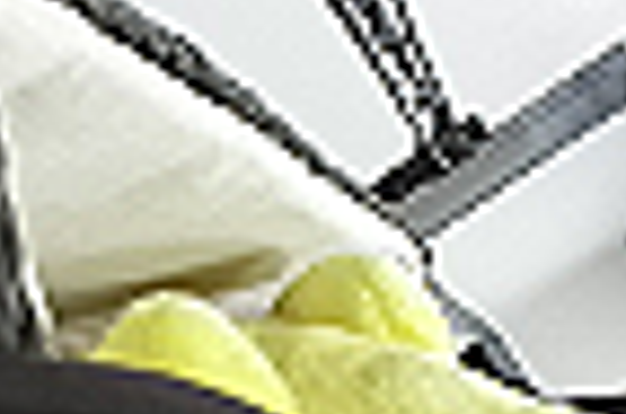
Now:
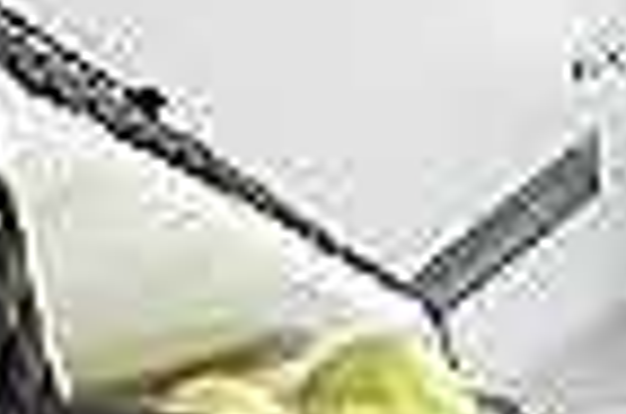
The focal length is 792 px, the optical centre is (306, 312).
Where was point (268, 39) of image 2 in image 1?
out of view
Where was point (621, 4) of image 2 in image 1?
out of view
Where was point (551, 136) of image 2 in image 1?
[606, 22]
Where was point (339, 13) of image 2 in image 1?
out of view
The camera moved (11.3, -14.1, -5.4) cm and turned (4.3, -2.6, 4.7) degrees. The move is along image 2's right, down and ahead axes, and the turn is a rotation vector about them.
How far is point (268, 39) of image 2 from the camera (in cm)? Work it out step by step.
Same point in image 1: out of view, so can't triangulate
Depth ≈ 89.5 cm
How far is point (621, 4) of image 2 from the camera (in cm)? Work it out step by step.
Same point in image 1: out of view, so can't triangulate
Depth ≈ 128.4 cm
